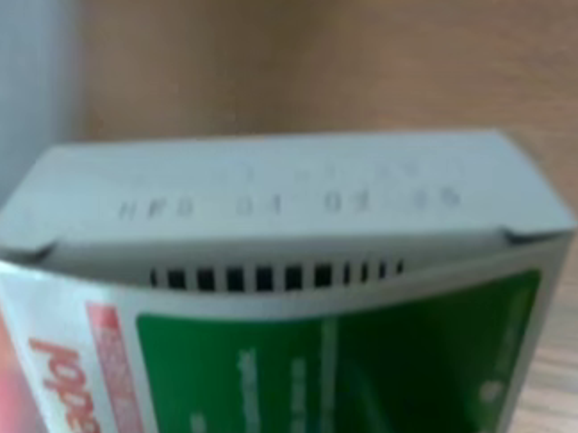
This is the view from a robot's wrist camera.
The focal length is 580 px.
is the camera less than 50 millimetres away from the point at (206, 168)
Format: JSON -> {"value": false}
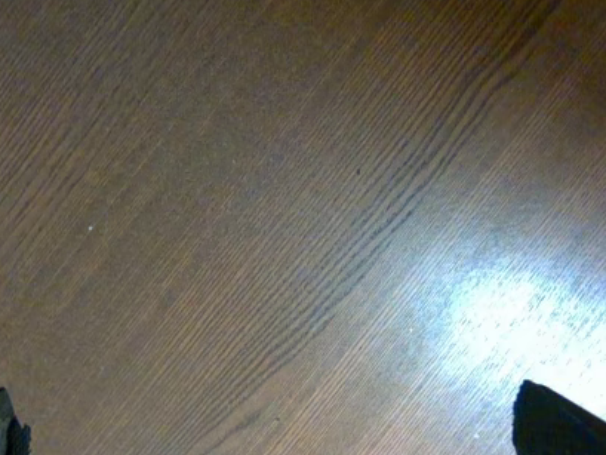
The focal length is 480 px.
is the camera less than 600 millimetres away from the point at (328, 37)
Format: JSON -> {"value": true}
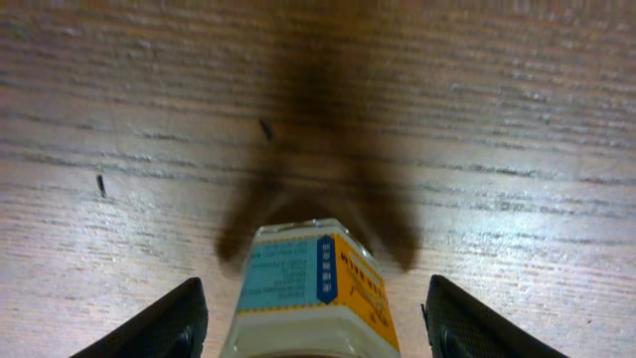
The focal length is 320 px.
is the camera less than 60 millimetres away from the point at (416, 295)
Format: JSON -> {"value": false}
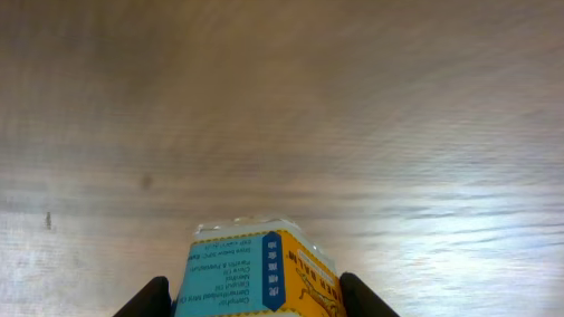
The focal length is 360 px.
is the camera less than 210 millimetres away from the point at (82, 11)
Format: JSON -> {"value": true}
